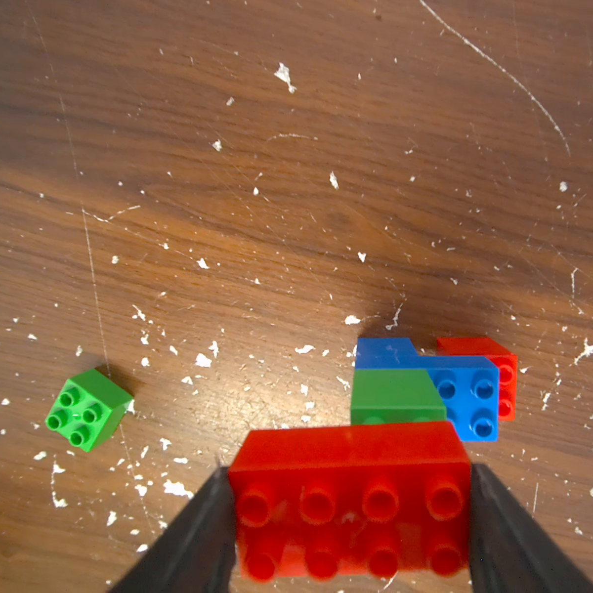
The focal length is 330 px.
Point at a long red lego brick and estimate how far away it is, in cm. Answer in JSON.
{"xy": [350, 499], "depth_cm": 8.3}
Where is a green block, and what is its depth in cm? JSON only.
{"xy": [90, 406], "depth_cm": 19.9}
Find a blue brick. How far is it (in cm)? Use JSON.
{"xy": [466, 377], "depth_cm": 14.3}
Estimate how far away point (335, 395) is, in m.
0.21
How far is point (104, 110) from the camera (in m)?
0.20
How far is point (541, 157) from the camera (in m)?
0.19
